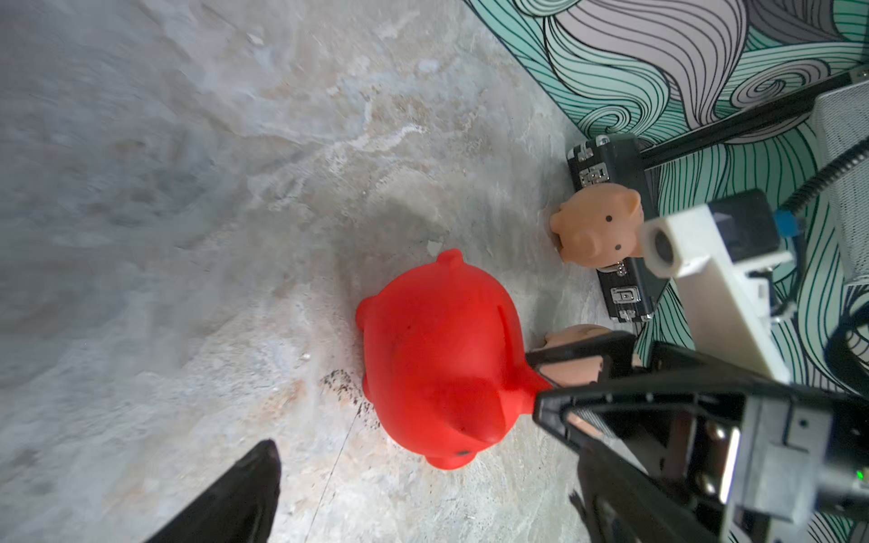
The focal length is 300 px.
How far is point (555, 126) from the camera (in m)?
0.52
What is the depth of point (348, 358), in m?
0.22
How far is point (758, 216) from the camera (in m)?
0.14
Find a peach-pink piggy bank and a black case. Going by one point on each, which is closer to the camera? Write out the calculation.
Peach-pink piggy bank: pixel (595, 223), depth ≈ 38.9 cm
Black case: pixel (604, 159), depth ≈ 48.2 cm
Depths: 38.9 < 48.2
Closer to the camera: peach-pink piggy bank
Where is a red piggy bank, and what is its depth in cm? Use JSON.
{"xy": [451, 385], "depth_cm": 15.8}
